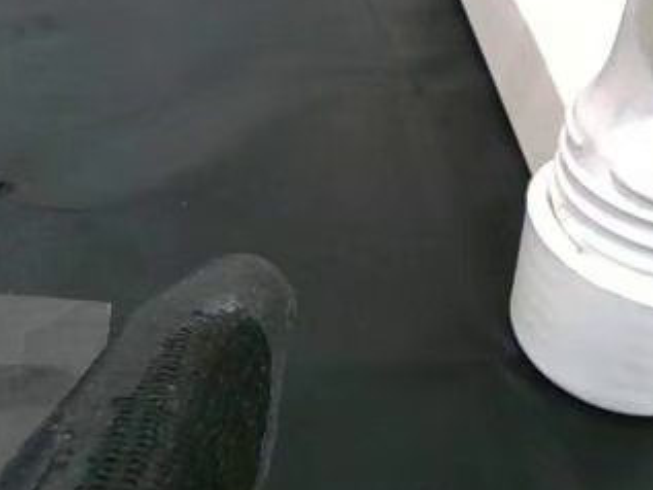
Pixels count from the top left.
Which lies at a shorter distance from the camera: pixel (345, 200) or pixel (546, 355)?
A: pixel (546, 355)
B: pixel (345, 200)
A
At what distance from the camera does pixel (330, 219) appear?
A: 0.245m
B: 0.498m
A
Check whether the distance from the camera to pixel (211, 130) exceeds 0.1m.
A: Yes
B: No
A
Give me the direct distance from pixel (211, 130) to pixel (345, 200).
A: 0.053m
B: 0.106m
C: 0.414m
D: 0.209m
A
